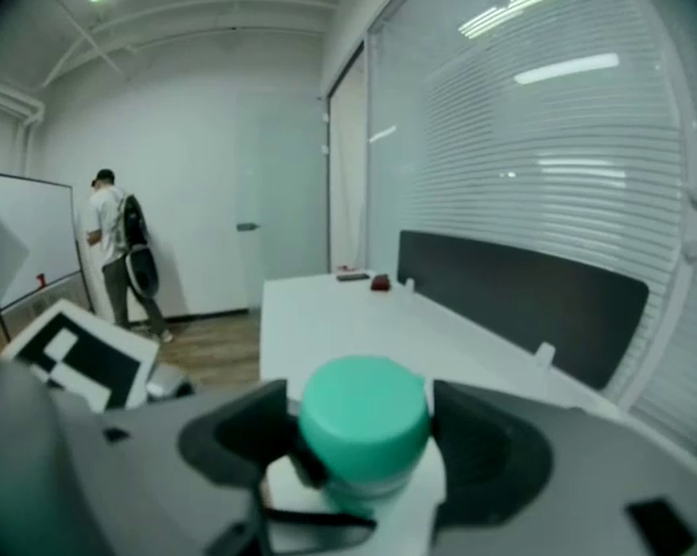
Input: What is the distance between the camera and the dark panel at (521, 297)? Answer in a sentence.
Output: It's about 1.3 ft away.
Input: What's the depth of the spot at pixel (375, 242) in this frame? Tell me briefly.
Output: 3.7 ft, roughly.
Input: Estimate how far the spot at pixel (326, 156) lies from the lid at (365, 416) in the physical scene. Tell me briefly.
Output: 7.5 ft or so.
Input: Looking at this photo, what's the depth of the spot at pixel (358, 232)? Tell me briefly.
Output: Depth: 8.1 ft.
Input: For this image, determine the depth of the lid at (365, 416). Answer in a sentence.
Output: The camera is 0.2 ft from the lid at (365, 416).
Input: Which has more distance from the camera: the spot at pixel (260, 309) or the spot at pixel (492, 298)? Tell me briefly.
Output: Farther: the spot at pixel (260, 309)
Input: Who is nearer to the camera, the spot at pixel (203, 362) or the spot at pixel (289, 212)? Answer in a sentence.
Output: The spot at pixel (203, 362) is closest.
